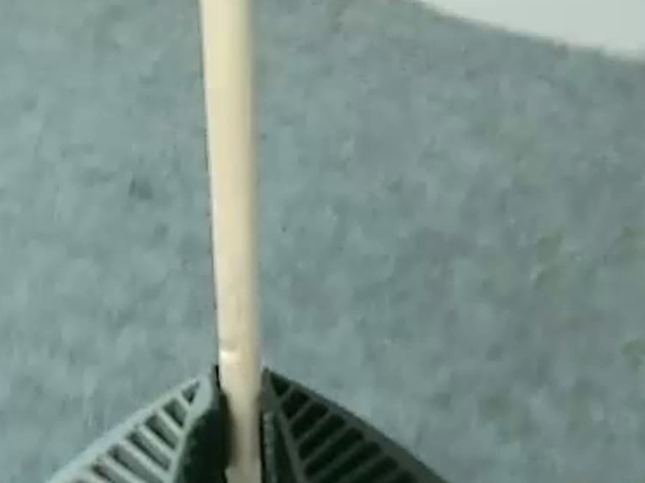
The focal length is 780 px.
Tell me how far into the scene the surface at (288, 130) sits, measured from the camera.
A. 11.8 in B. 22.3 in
A
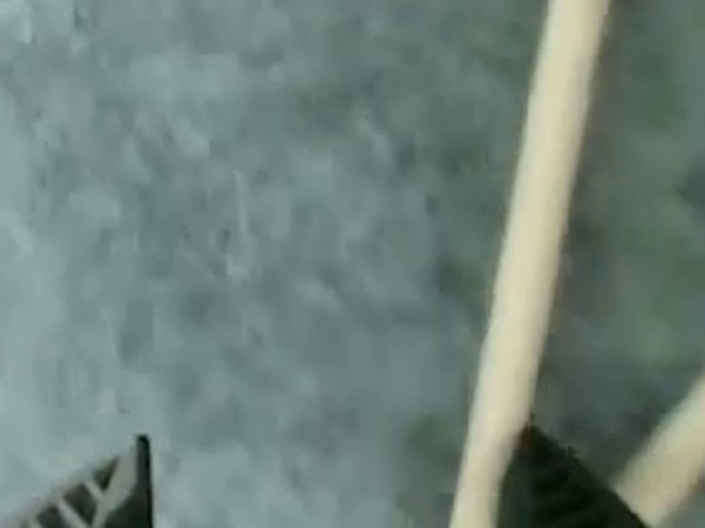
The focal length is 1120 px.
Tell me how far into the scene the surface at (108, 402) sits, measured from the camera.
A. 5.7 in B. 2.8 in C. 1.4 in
A
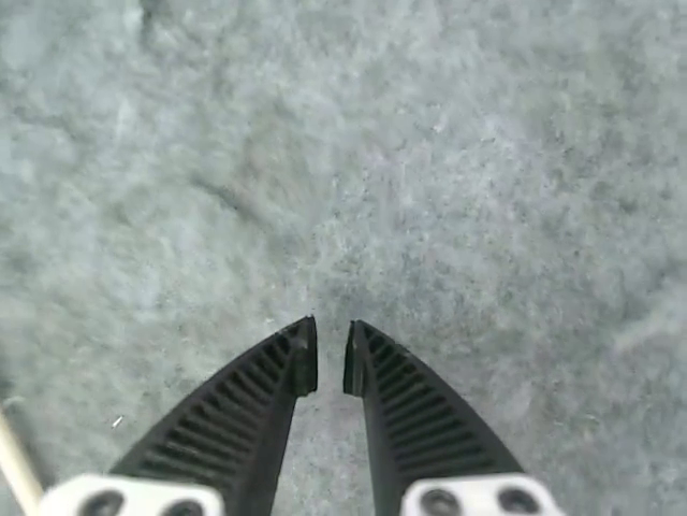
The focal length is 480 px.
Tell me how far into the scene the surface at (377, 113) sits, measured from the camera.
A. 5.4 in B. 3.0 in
A
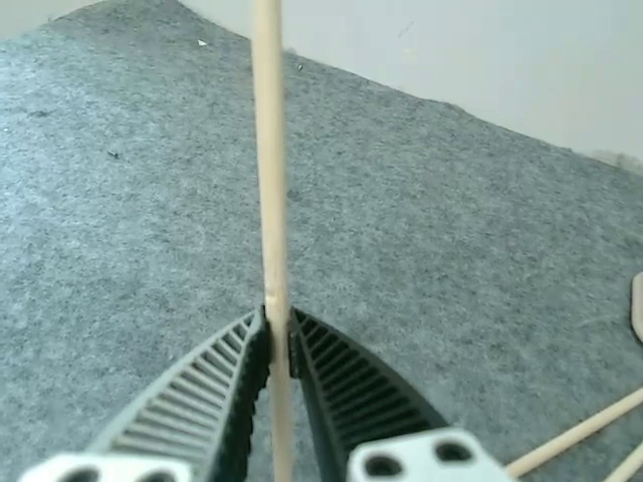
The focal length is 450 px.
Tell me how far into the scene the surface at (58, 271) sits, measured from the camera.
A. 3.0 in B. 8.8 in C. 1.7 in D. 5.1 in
B
